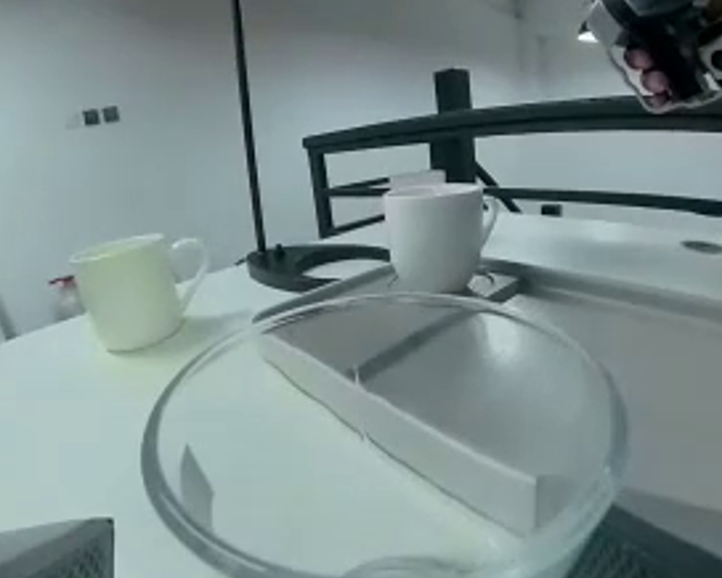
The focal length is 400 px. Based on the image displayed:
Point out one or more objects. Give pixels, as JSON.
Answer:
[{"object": "glass mug", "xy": [378, 433]}]

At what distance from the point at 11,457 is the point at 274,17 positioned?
3152mm

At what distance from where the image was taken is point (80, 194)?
1.976 metres

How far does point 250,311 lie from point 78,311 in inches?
79.63

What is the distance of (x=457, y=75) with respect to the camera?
212.7cm

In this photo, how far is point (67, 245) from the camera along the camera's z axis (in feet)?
6.423

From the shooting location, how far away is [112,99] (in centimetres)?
200.3

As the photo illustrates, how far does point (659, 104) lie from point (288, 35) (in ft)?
9.917

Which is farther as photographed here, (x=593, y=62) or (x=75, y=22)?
(x=593, y=62)

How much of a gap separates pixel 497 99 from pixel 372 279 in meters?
4.926

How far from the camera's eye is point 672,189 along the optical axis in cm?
379.5

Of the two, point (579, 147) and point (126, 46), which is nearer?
point (126, 46)

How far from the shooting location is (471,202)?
0.947ft

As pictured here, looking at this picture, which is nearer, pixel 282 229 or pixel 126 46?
pixel 126 46

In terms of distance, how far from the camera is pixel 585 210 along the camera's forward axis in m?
4.270

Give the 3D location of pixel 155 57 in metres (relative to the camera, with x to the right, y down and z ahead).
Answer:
(-1.239, -1.457, 2.108)

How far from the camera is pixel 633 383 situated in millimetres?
188

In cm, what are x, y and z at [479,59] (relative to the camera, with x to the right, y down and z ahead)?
(133.7, -255.0, 410.8)
